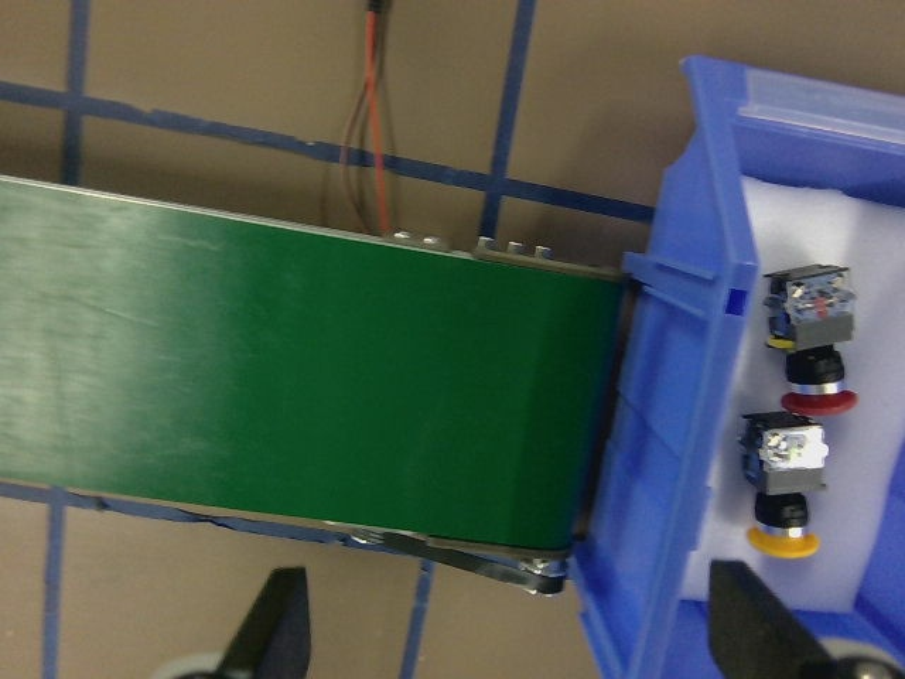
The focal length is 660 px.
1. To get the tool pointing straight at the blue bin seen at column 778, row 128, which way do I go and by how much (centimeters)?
14.2 cm to the right, then 14.4 cm up
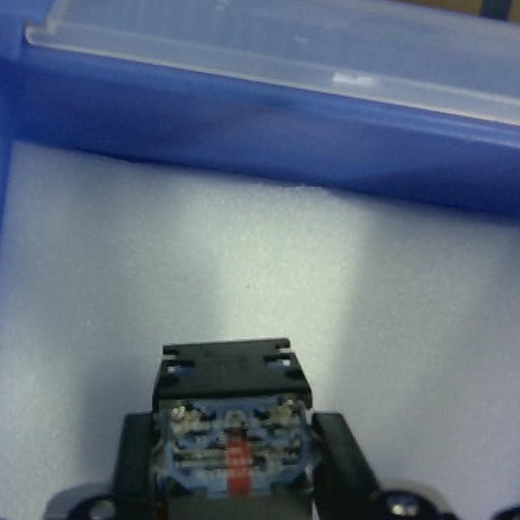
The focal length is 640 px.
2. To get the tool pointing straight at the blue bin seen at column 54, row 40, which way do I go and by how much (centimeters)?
3.9 cm to the left, then 9.8 cm up
